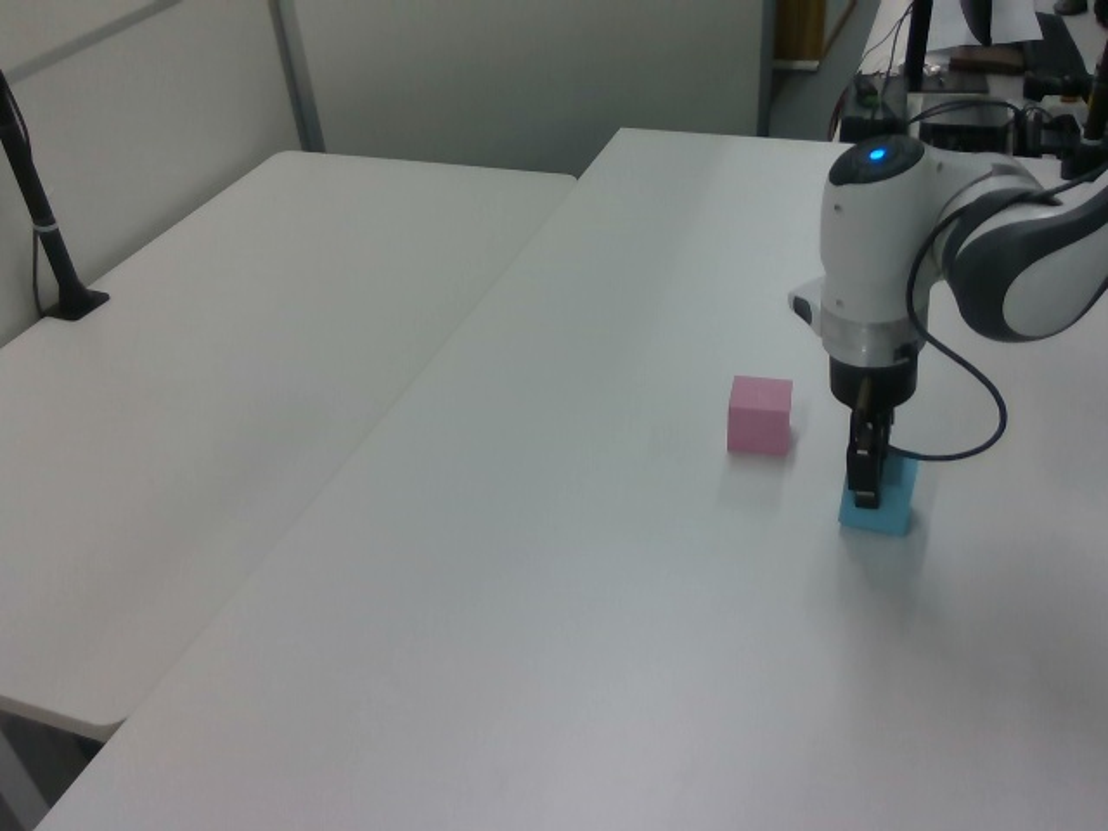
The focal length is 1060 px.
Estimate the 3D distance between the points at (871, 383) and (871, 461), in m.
0.070
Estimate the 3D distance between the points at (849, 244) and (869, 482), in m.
0.246
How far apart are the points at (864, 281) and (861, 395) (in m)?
0.124
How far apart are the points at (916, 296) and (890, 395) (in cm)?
9.9
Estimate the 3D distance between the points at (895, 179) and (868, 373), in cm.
19.4
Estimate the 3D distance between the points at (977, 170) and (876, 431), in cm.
24.2
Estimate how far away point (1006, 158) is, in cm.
83.9
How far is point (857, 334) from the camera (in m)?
0.875
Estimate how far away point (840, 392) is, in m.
0.939
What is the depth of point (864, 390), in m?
0.918
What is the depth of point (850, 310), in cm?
86.5
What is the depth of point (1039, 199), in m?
0.782
